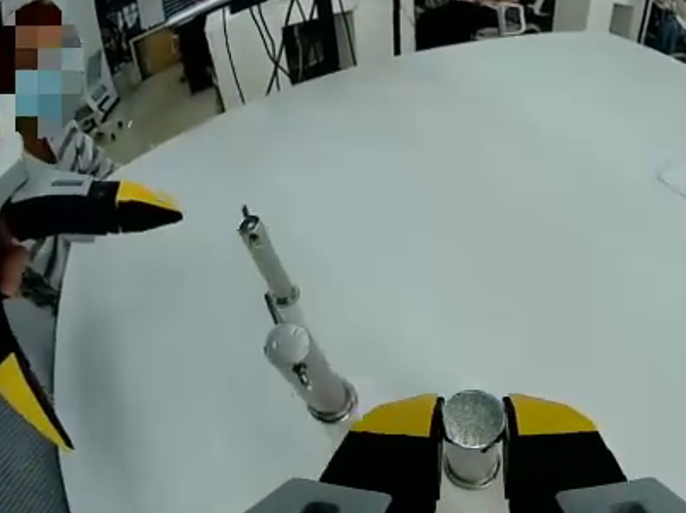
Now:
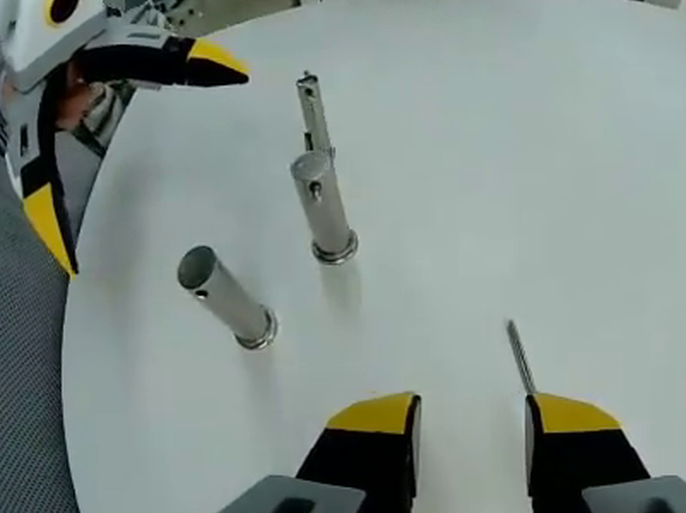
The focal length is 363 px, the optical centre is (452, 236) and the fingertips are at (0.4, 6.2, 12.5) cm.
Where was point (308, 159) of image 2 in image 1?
[281, 337]
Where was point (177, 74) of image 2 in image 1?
[108, 222]
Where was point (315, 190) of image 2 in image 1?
[301, 373]
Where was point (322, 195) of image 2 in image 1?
[311, 377]
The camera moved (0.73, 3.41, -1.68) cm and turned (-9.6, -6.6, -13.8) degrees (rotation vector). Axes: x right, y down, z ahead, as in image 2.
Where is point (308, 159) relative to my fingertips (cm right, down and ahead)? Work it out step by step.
In image 1: (281, 337)
Lens distortion: too large to triangulate
Estimated depth ≈ 15.0 cm
Right of the camera ≈ -6.4 cm
Down from the camera ≈ -3.4 cm
From the fingertips = (right, down, depth) - fingertips = (-6.4, -3.4, 15.0) - (0.4, 6.2, 12.5) = (-6.8, -9.6, 2.5) cm
Would the fingertips close on that exact spot? no
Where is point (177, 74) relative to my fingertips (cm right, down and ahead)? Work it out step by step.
In image 1: (108, 222)
Lens distortion: too large to triangulate
Estimated depth ≈ 16.5 cm
Right of the camera ≈ -17.7 cm
Down from the camera ≈ -10.4 cm
From the fingertips = (right, down, depth) - fingertips = (-17.7, -10.4, 16.5) - (0.4, 6.2, 12.5) = (-18.1, -16.6, 4.0) cm
Would the fingertips close on that exact spot? no
